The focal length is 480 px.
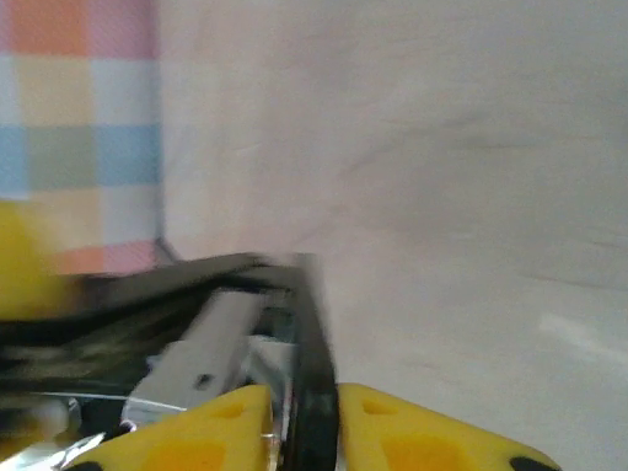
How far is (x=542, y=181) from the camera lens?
17.2 centimetres

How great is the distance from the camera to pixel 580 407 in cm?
17.0

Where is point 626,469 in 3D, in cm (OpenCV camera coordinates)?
(10.0, 7.5, 16.0)

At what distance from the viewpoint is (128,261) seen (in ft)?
2.381

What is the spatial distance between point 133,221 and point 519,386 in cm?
63.2

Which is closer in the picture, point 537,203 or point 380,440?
point 380,440

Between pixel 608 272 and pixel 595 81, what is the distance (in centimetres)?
6.0

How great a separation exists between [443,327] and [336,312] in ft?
0.294

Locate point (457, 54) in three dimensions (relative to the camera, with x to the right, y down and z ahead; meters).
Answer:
(0.058, -0.073, 0.196)

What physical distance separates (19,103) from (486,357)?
0.626 m

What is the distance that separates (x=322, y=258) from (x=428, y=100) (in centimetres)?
12.8

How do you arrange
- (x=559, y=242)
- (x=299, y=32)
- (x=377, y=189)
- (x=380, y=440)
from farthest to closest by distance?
(x=299, y=32) > (x=377, y=189) > (x=559, y=242) > (x=380, y=440)

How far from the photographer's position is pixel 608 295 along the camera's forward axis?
15.7 centimetres

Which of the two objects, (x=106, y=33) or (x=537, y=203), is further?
(x=106, y=33)

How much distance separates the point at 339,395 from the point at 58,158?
0.662 metres

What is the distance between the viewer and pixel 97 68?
0.622 metres

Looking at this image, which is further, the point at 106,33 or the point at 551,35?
the point at 106,33

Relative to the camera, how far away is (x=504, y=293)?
0.629 feet

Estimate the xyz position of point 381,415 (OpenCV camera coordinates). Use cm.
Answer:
(1.1, 2.8, 7.6)

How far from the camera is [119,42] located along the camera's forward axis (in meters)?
0.626

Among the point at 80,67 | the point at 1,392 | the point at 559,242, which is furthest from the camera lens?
the point at 80,67

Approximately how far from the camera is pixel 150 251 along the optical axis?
0.739 m

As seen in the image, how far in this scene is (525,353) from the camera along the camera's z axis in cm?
18.7
